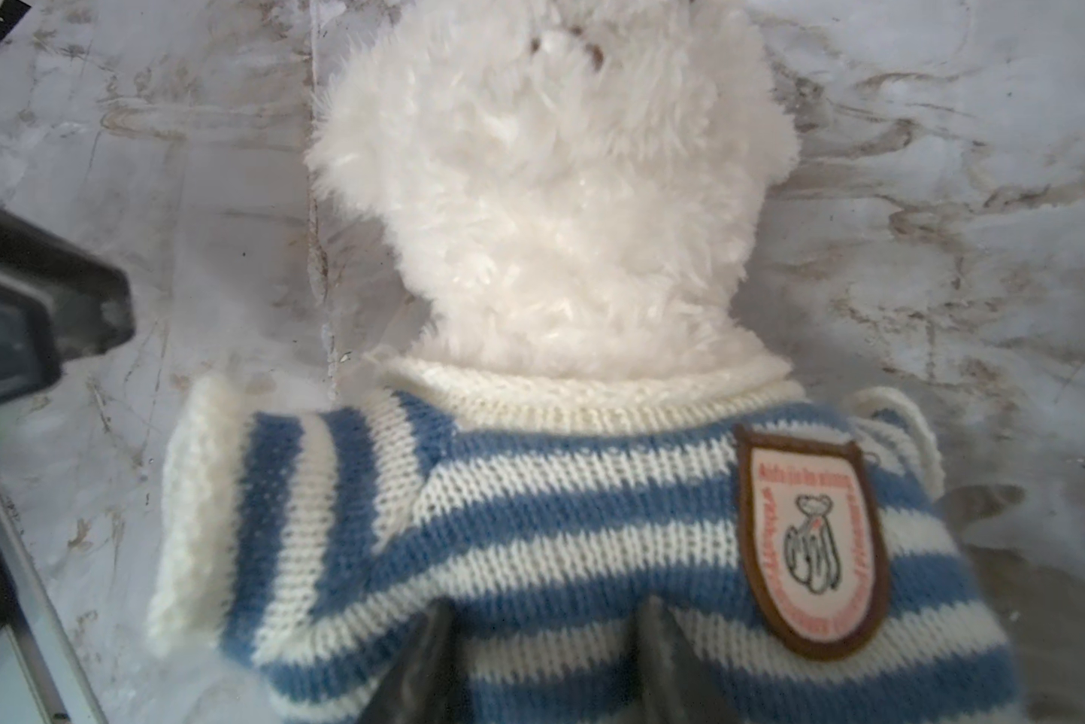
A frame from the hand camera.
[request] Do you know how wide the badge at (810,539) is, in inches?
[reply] 1.0 inches
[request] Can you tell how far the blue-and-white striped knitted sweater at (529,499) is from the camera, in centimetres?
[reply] 8.9 centimetres
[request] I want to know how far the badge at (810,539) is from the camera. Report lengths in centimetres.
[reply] 8.7 centimetres
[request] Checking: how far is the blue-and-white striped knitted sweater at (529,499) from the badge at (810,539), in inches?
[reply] 1.9 inches
